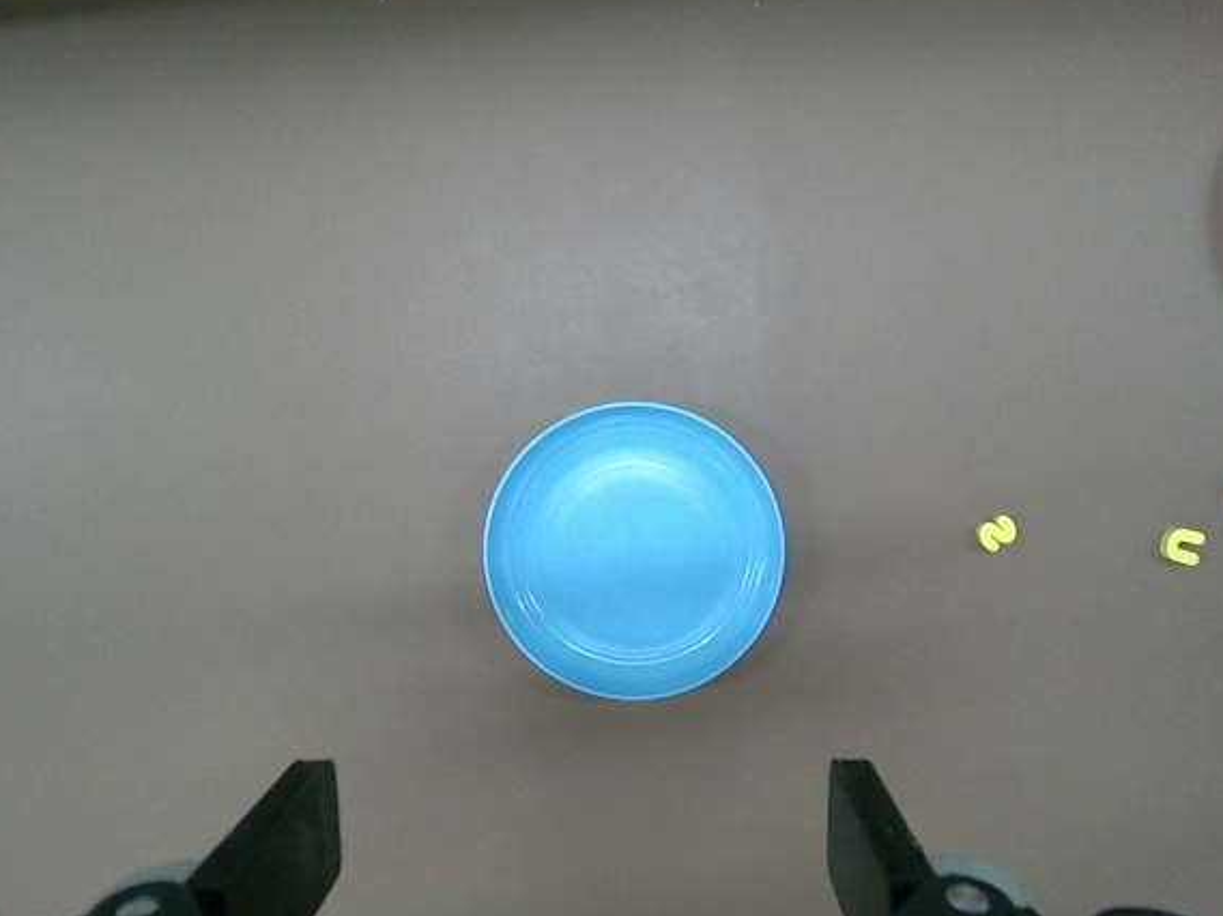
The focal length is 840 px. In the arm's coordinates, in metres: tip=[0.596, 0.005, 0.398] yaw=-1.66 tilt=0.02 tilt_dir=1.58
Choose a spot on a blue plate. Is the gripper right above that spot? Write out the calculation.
Blue plate: pixel (635, 534)
Where the gripper would land: (634, 502)
Error right in the image ≈ 0.000 m
Error up in the image ≈ -0.022 m
Image right, in the arm's axes = (cos(yaw), sin(yaw)) = (cos(-1.66), sin(-1.66)) = (-0.089, -0.996)
Image up, in the arm's axes = (-sin(yaw), cos(yaw)) = (0.996, -0.089)
Move = error right × image right + error up × image up = 0.000 × (-0.089, -0.996) + (-0.022) × (0.996, -0.089) = (-0.022, 0.002) m
Goal = tip + move = (0.596, 0.005) + (-0.022, 0.002) = (0.574, 0.007) m
Length of the move = √((-0.022)² + 0.002²) = 0.022 m
Lined up (within 0.02 m)? 0.022 ≥ 0.02, so no
